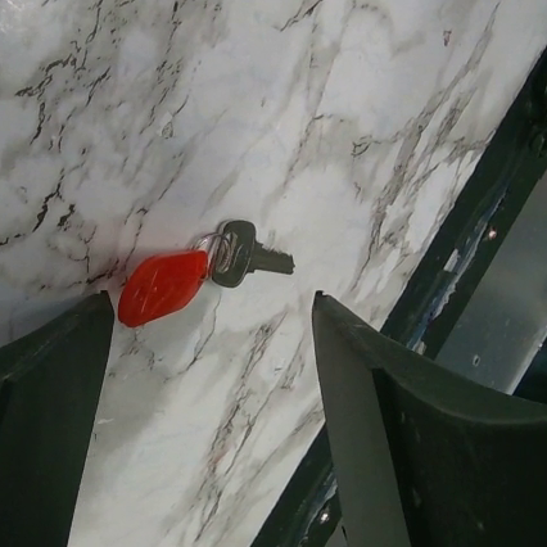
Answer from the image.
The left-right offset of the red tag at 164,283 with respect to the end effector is 13 millimetres to the left.
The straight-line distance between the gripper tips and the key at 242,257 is 40 millimetres.
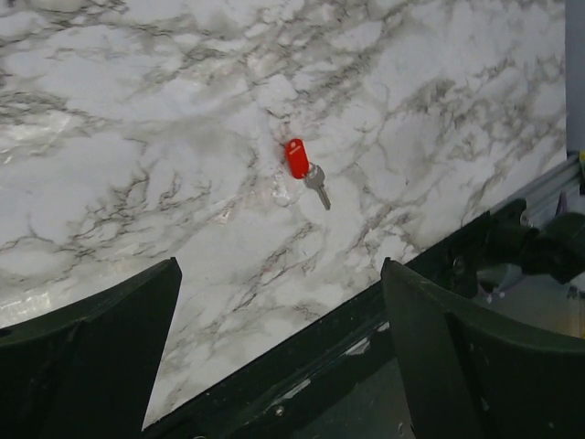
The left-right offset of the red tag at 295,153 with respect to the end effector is 7 millimetres to the right.
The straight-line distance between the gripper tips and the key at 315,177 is 256 millimetres.
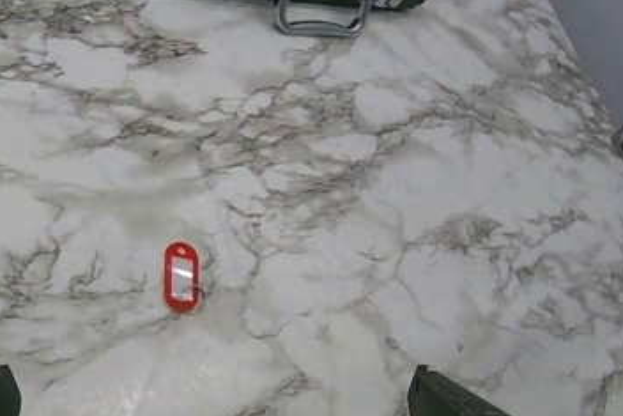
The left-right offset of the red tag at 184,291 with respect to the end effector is 29 millimetres to the left.
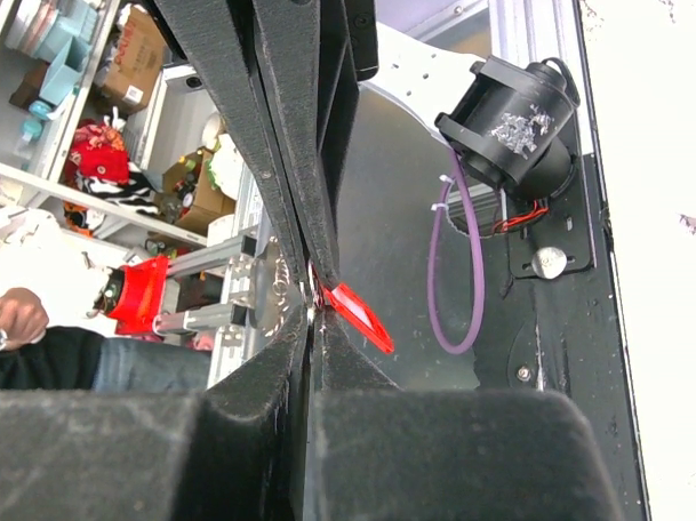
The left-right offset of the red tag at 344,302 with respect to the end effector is 10 millimetres to the right.
